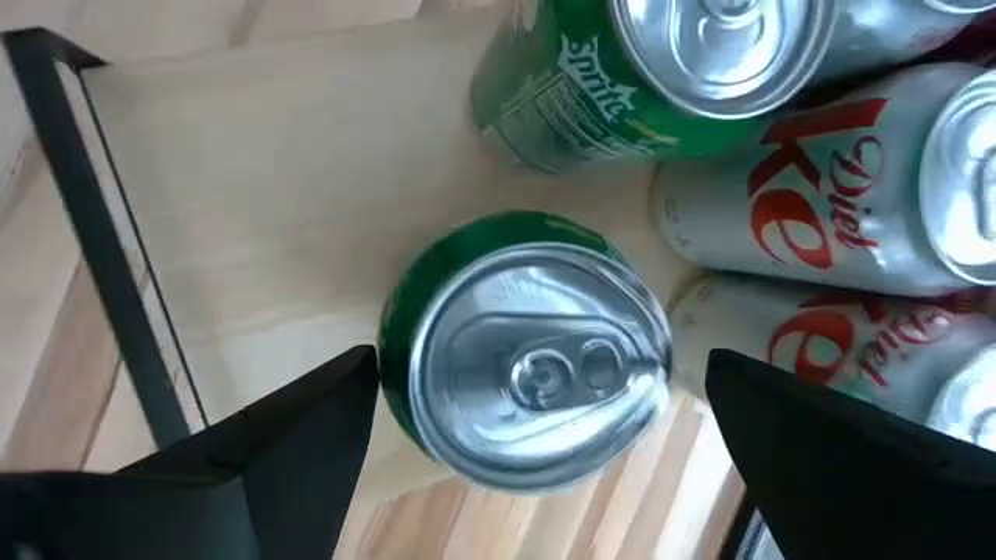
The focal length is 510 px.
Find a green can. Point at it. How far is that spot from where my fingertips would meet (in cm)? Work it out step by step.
Where the fingertips would meet: pixel (557, 365), depth ≈ 10.9 cm
Green can: pixel (529, 350), depth ≈ 10.3 cm
Ahead = object depth - fingertip depth = 10.3 - 10.9 = -0.6 cm
Right of the fingertips ≈ -0.6 cm
Down from the fingertips ≈ -0.4 cm
Straight-line distance = sqrt(ahead^2 + right^2 + down^2) = sqrt((-0.6)^2 + (-0.6)^2 + (-0.4)^2) = 0.9 cm
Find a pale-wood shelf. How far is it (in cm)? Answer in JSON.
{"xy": [280, 203], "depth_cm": 19.7}
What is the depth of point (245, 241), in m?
0.20
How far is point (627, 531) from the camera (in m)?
0.43
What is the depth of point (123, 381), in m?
0.32
